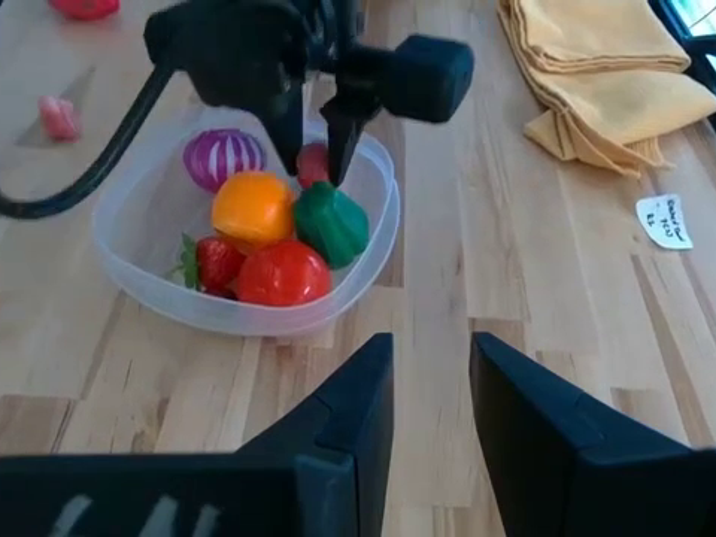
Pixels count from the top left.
Query: Give the depth of the strawberry at (x=217, y=261) relative to the camera. No need to be exact.
Result: roughly 12 inches
Query: what depth is point (x=21, y=346) at
No need to be exact.
Result: roughly 11 inches
Query: Tell me if point (x=15, y=45) is beyond 36 inches from the camera. Yes or no?
Result: no
